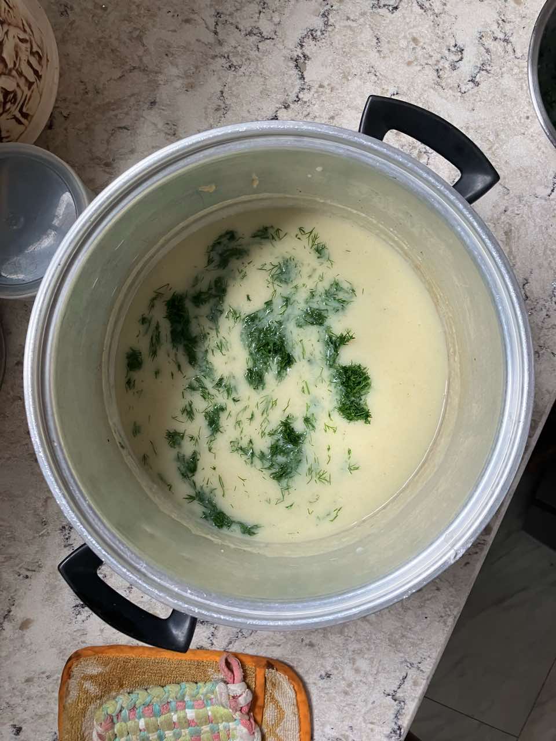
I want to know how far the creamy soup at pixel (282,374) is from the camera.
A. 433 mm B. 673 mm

B

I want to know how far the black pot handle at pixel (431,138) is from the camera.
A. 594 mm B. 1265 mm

A

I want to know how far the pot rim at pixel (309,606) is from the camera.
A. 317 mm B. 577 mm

B

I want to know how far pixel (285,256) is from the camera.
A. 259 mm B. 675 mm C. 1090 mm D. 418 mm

B

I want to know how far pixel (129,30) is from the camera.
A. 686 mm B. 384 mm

A

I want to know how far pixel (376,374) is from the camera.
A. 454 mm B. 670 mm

B

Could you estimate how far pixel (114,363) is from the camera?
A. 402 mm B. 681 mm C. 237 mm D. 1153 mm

B

